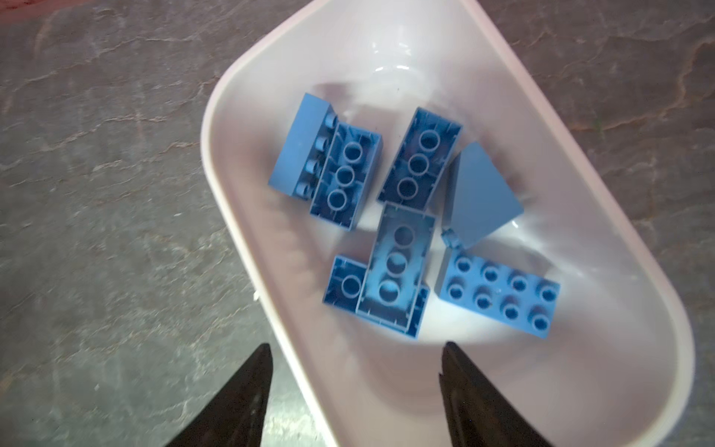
Would moving right or moving left take the gripper away from the white container seen at (597, 384)?

left

Imagine someone sliding the white container seen at (597, 384) over to the blue brick seen at (433, 132). Right or left, in the image?

left

To get the blue brick seen at (433, 132) to the white container seen at (597, 384), which way does it have to go in the frame: down or up?

down

Would going 6 cm forward take the gripper's fingertips beyond the blue brick seen at (433, 132)?

nope

